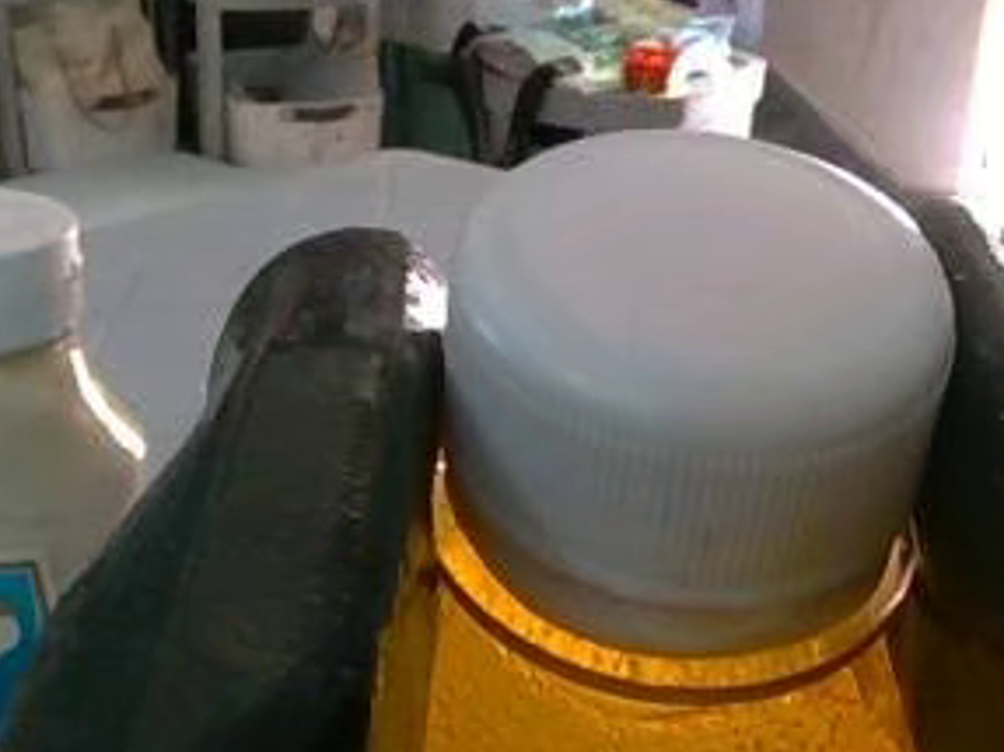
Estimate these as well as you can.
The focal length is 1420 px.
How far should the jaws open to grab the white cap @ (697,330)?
approximately 2.5 cm

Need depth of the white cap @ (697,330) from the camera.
approximately 7.0 cm

